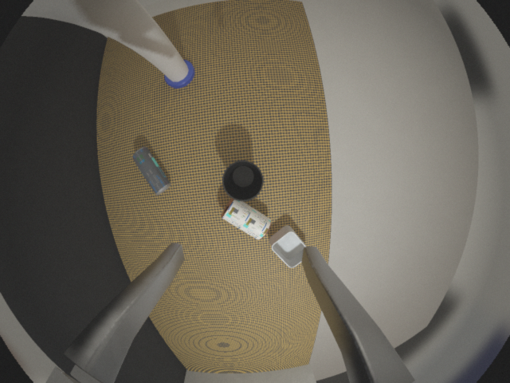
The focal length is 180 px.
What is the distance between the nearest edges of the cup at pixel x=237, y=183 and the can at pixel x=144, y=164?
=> 16.3 centimeters
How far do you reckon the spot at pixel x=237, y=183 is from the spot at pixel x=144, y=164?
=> 25.9 centimeters
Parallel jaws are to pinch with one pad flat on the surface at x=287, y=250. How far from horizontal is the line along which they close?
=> 90°
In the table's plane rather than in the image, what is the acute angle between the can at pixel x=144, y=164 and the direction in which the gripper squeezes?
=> 55°
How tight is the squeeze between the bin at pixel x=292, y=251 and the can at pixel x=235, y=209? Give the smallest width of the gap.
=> 3.8 centimeters
